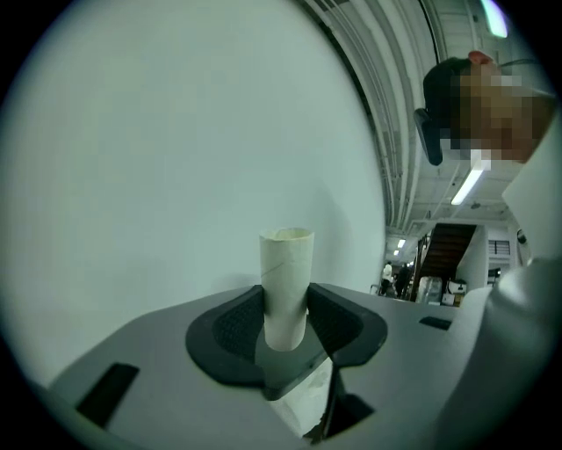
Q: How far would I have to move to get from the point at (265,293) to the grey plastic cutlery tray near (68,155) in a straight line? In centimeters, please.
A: no grey plastic cutlery tray visible
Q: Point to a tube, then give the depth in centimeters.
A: (286,264), 8.9 centimeters
